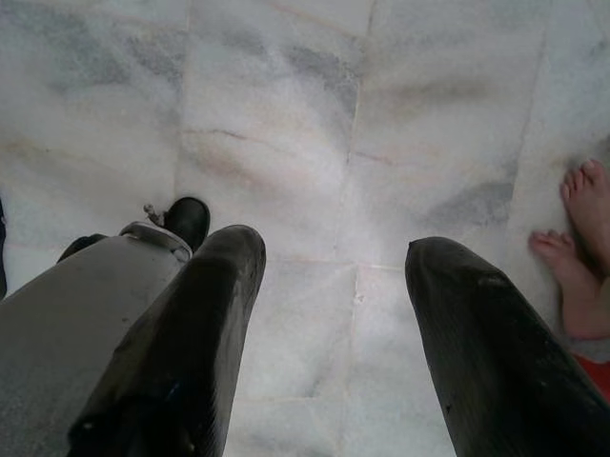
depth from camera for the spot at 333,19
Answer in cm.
I'd estimate 62.5 cm.
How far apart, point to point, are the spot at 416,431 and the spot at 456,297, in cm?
It comes to 78.4 cm.
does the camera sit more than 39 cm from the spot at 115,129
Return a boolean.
true
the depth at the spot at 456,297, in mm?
Around 71 mm.
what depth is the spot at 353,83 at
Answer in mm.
About 641 mm.
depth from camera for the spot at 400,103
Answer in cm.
Close to 65.8 cm.
